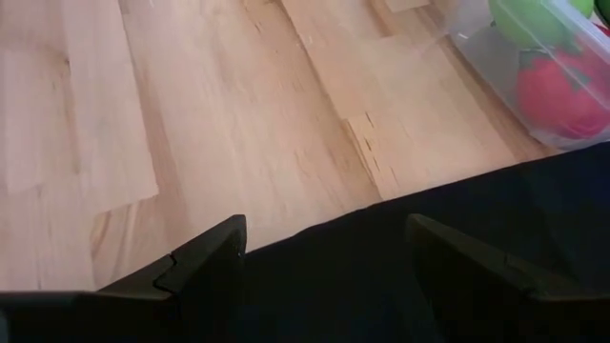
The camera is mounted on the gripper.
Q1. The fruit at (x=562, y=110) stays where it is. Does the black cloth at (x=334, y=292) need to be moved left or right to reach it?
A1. Right.

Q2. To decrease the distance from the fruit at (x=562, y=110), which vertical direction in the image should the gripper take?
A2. Up.

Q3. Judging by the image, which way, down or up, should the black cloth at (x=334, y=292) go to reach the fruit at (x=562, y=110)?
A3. Up.

